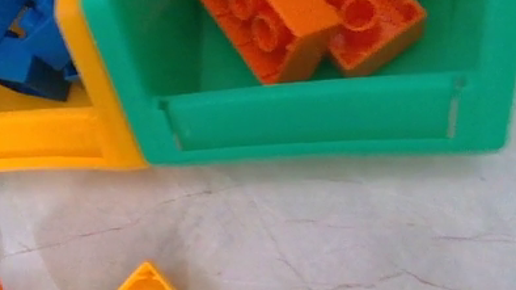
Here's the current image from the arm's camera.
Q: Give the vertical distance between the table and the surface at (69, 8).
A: 7.9 cm
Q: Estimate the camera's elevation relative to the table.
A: 20.2 cm
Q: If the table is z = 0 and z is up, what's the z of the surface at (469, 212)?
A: 0.0 cm
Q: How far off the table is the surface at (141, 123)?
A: 4.9 cm
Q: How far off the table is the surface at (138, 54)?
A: 6.3 cm
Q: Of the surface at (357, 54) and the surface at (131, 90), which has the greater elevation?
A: the surface at (131, 90)
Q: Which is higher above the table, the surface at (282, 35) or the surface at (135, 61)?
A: the surface at (135, 61)
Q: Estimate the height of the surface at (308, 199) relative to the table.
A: 0.0 cm
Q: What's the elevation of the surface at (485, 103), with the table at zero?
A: 4.2 cm
